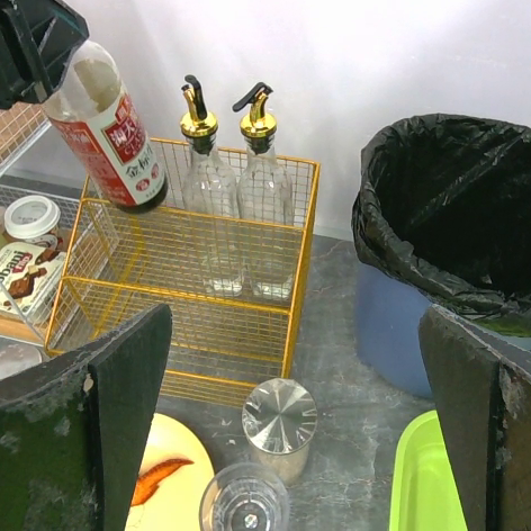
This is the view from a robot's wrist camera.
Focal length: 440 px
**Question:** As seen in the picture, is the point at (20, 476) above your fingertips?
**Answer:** no

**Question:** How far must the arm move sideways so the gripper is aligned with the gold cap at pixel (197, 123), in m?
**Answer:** left: 0.090 metres

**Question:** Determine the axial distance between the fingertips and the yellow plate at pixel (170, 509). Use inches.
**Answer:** 0.6 inches

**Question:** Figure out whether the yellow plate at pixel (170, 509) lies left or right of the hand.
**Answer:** left

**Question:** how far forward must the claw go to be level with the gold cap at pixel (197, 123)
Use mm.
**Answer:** 281 millimetres

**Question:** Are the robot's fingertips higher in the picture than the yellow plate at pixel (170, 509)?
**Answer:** yes

